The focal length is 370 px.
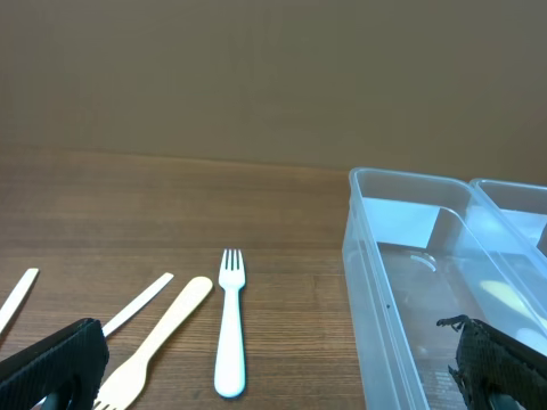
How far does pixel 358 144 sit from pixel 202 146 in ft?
0.84

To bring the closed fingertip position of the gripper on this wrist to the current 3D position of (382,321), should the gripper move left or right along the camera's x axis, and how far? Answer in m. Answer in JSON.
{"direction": "right", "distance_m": 0.065}

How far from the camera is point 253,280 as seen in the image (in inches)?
14.60

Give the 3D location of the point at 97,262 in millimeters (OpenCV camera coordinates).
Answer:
(-174, 57, 370)

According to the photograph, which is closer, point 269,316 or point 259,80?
point 269,316

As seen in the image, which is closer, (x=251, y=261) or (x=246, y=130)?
(x=251, y=261)

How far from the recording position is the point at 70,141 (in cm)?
59.1

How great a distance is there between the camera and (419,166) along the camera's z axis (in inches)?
25.05

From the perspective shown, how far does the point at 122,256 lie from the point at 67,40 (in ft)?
1.10

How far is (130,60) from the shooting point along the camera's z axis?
532mm

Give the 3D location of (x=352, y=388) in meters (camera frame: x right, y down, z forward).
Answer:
(0.060, 0.139, 0.276)

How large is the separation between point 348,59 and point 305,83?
7.0 centimetres

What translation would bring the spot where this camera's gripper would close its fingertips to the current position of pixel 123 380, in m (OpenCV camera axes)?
(-0.107, 0.090, 0.166)

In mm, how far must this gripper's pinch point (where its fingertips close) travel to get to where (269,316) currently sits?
246

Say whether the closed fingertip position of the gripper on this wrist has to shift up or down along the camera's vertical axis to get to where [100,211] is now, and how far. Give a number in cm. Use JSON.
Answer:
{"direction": "up", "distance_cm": 2.6}

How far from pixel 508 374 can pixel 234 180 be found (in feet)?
1.65

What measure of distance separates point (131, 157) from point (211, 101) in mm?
155

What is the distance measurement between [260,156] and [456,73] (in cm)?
33.0

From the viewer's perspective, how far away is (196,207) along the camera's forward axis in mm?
480

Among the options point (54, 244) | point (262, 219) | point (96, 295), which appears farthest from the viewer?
point (262, 219)

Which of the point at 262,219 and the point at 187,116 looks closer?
the point at 262,219

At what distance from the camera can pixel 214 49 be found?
1.731 feet

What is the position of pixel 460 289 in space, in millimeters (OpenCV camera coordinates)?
(200, 91, 387)

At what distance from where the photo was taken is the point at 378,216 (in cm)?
41.7

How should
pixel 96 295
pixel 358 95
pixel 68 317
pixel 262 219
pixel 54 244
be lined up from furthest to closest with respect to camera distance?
1. pixel 358 95
2. pixel 262 219
3. pixel 54 244
4. pixel 96 295
5. pixel 68 317

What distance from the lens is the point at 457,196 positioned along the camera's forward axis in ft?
1.29

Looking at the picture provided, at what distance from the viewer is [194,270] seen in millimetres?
376
